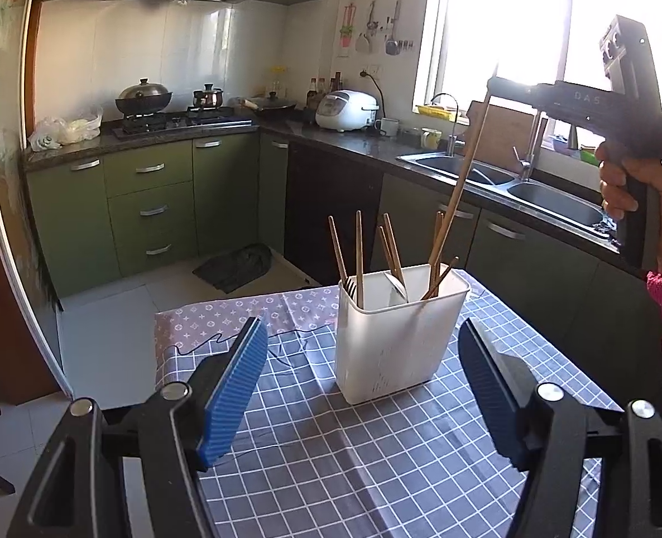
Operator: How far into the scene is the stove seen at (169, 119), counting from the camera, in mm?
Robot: 1650 mm
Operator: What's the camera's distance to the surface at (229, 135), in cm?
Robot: 164.1 cm
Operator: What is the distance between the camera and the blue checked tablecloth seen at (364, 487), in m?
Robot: 0.311 m
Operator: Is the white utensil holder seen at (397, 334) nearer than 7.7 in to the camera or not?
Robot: no
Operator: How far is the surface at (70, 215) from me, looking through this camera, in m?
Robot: 1.250 m
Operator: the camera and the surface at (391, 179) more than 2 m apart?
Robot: no
